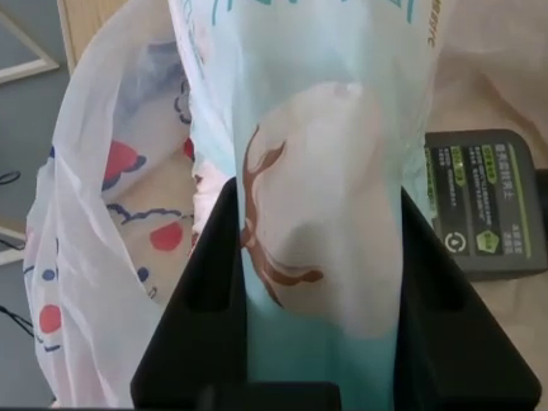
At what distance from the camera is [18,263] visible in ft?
4.08

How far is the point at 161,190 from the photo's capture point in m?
0.21

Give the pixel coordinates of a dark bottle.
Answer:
(499, 216)

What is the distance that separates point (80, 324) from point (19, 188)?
4.385 ft

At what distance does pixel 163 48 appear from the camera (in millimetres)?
200

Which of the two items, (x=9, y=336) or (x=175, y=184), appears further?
(x=9, y=336)

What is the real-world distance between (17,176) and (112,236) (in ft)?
4.37

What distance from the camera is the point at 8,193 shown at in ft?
4.20

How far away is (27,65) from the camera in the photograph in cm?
137.1

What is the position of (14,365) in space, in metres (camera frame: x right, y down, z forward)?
(-0.730, 0.453, 1.171)

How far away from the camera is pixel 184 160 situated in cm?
21.9

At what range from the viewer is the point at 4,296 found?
1.23 meters

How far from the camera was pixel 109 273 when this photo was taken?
0.559 ft

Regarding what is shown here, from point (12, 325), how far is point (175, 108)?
1277 mm

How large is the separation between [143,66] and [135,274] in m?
0.10

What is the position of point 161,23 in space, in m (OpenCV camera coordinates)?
(-0.053, -0.087, 0.195)

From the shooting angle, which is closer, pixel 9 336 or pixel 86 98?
pixel 86 98
